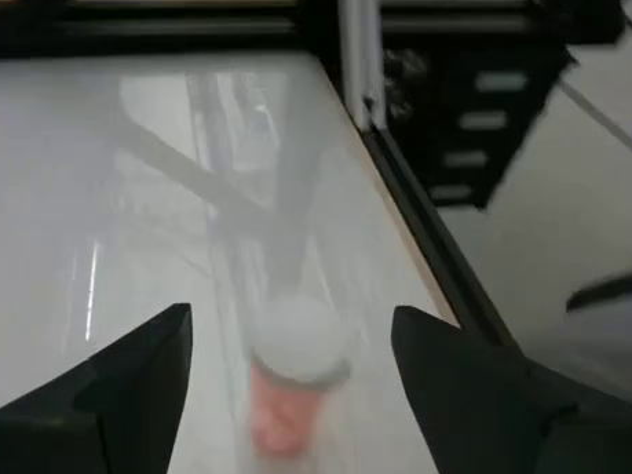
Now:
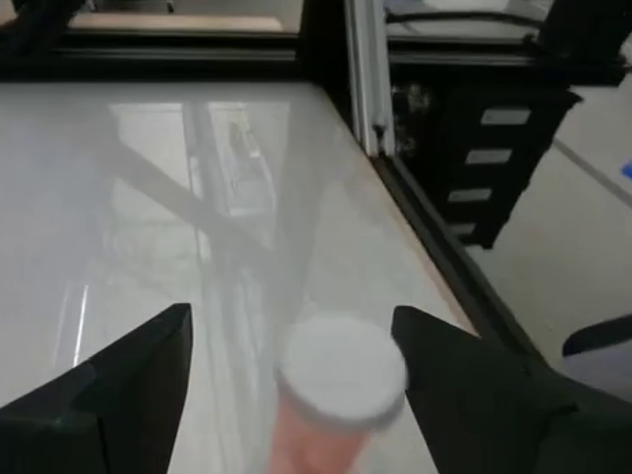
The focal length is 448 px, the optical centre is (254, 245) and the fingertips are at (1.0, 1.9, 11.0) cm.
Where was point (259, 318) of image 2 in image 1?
[263, 276]
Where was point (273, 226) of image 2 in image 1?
[272, 192]
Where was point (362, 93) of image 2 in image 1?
[353, 65]
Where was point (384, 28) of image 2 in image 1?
out of view
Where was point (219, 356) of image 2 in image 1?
[228, 310]
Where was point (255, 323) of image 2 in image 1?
[261, 279]
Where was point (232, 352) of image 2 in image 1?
[241, 307]
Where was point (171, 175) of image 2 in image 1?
[175, 147]
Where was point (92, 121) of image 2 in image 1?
[98, 97]
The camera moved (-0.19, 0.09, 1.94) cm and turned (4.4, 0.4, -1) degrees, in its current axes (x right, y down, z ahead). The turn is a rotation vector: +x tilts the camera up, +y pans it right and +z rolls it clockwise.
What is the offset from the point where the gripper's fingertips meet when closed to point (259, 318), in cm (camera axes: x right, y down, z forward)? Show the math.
Same point in image 1: (263, 276)
Lens distortion: small
Without the rotation = (263, 276) rotated by (-4.4, -0.4, 1) degrees = (259, 311)
Shift in y = 311 - 318 = -7 px, too small to triangulate
Depth: about 18.1 cm
Right of the camera = (x - centre x) * depth / focal length = (259 - 254) * 18.1 / 448 = 0.2 cm
Down from the camera = (y - centre y) * depth / focal length = (318 - 245) * 18.1 / 448 = 2.9 cm
Offset = (right, down, depth) - fingertips = (0.2, 2.9, 18.1) - (1.0, 1.9, 11.0) = (-0.8, 1.0, 7.1) cm
Between the fingers? no
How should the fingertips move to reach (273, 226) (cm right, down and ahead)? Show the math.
Same point in image 1: (272, 192)
Lens distortion: small
Without the rotation = (272, 192) rotated by (-4.4, -0.4, 1) degrees = (269, 227)
Shift in x = 269 - 273 = -4 px, too small to triangulate
Depth: about 22.6 cm
Right of the camera = (x - centre x) * depth / focal length = (273 - 254) * 22.6 / 448 = 1.0 cm
Down from the camera = (y - centre y) * depth / focal length = (226 - 245) * 22.6 / 448 = -1.0 cm
Offset = (right, down, depth) - fingertips = (1.0, -1.0, 22.6) - (1.0, 1.9, 11.0) = (0.0, -2.9, 11.6) cm
Between the fingers? no
